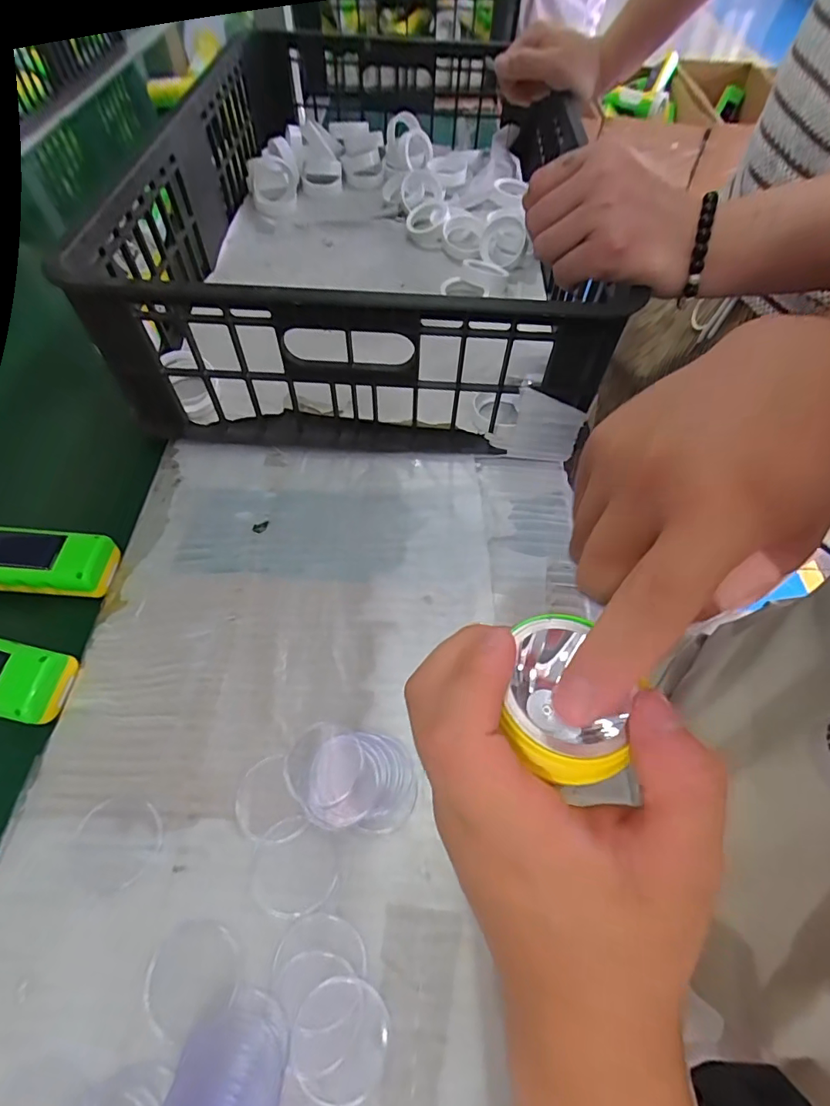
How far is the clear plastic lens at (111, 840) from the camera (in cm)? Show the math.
Edge pixels: (113, 798), (113, 894)
Real size ≈ 5.0 cm
Size in the image = 894 - 798 = 96 px
Focal length ≈ 500 px
Depth = focal length · real size / size in the image = 500 · 5.0 / 96 = 26.0 cm
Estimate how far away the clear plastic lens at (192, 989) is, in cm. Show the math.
Edge pixels: (232, 933), (150, 1020)
Real size ≈ 5.6 cm
Size in the image = √((232 - 150)² + (1020 - 933)²) = 120 px
Depth = focal length · real size / size in the image = 500 · 5.6 / 120 = 23.3 cm
